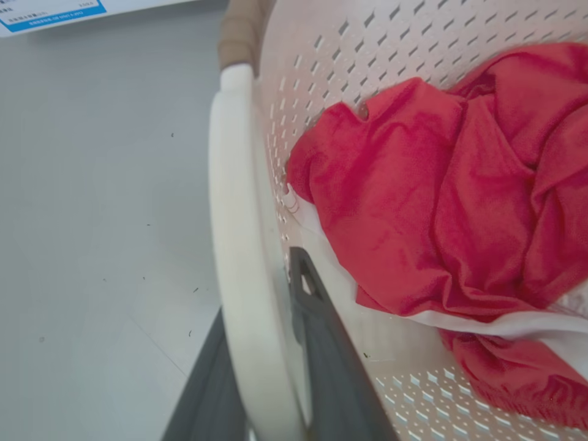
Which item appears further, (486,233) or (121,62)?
(121,62)

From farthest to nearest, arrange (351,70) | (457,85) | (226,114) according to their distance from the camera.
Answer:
(457,85) > (351,70) > (226,114)

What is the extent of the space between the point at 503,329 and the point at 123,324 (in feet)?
0.78

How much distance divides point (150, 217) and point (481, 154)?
22.3 centimetres

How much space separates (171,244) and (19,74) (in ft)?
0.62

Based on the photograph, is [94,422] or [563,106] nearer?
[563,106]

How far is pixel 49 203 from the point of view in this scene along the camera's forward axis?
214mm

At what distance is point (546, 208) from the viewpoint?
0.514 ft

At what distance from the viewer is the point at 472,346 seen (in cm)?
16.7

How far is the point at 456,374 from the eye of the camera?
0.18 meters

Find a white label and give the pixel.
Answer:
[37,13]

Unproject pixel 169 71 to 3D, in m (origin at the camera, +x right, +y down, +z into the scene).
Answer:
(-0.099, -0.118, 0.227)

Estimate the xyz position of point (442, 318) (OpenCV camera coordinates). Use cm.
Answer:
(8.7, 5.8, 18.0)

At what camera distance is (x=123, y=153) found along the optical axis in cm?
22.1

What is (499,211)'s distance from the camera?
169 mm

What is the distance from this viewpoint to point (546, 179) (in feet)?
0.51

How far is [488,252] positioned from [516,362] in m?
0.06

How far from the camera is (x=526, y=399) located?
145 millimetres
